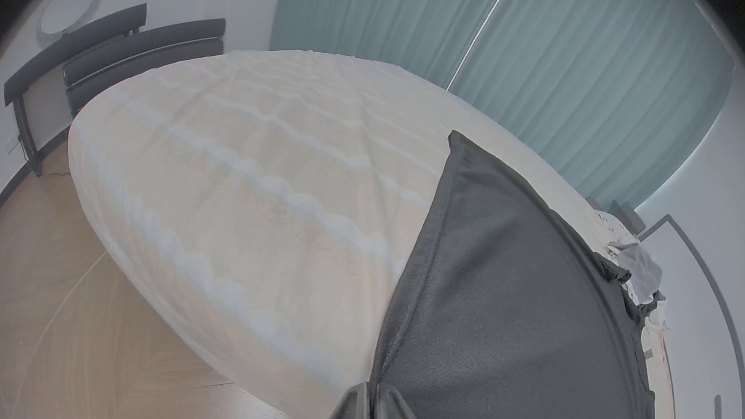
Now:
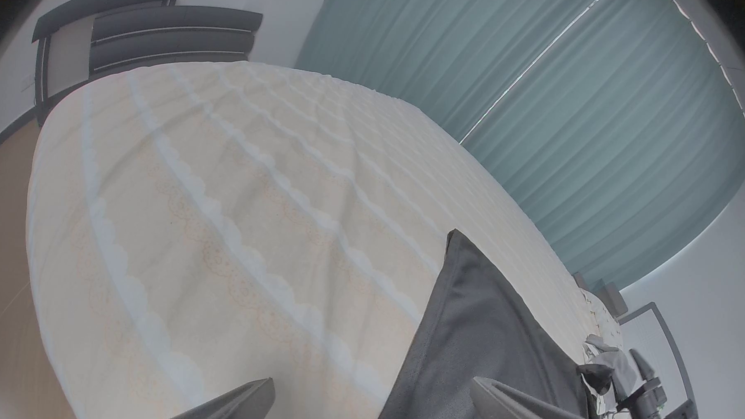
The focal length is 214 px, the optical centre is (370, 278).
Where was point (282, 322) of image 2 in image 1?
[341, 165]
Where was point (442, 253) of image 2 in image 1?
[446, 148]
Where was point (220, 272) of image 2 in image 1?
[290, 144]
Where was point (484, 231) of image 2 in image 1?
[481, 144]
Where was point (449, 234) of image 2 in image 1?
[449, 137]
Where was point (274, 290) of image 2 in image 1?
[330, 151]
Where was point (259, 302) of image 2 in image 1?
[322, 156]
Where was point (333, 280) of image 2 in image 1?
[368, 149]
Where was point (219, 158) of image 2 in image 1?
[261, 99]
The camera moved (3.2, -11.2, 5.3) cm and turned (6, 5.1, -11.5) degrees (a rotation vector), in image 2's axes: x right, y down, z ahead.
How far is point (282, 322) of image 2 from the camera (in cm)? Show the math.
Same point in image 1: (341, 165)
Lens distortion: too large to triangulate
Depth ~ 12.6 cm
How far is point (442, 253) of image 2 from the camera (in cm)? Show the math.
Same point in image 1: (446, 148)
Lens distortion: too large to triangulate
Depth ~ 26.3 cm
